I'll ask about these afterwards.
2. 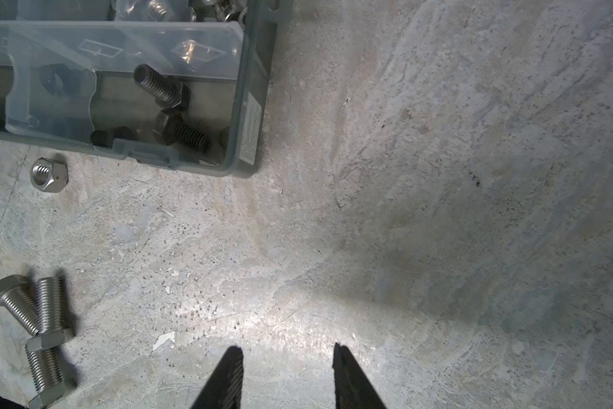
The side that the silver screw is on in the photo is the left.
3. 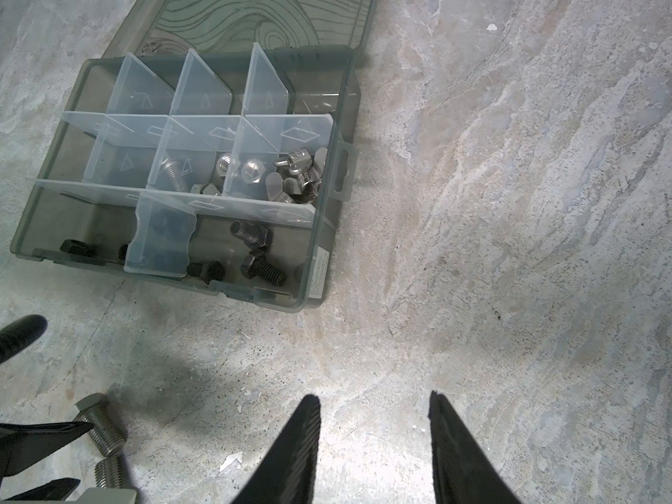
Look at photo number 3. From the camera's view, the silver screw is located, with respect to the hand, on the left.
